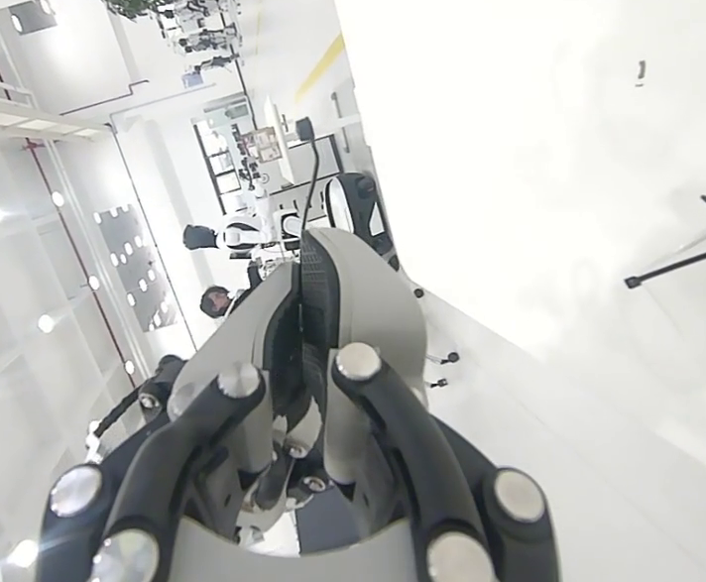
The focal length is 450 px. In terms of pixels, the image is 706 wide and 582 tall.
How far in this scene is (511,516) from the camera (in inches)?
2.85

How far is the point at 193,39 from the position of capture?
5.576 metres

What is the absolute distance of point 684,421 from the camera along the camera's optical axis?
274 millimetres

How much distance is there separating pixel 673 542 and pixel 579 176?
1558 mm

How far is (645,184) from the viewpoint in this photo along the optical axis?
0.777ft

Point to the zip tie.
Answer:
(311, 181)

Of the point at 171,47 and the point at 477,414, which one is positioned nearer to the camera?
the point at 477,414

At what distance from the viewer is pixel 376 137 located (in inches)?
24.05

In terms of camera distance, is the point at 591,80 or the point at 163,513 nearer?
the point at 163,513

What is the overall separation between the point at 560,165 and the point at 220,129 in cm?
646.9

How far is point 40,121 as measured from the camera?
17.404 ft

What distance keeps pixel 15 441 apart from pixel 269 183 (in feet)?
13.318

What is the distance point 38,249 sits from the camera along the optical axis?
213.24 inches

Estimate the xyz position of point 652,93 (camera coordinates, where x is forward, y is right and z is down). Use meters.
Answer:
(0.213, 0.135, -0.092)

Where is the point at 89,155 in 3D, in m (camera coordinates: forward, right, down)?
(6.066, -3.999, -2.063)

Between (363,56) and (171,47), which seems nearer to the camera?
(363,56)

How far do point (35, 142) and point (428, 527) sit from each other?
7.989 m

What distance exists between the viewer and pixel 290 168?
8.977ft
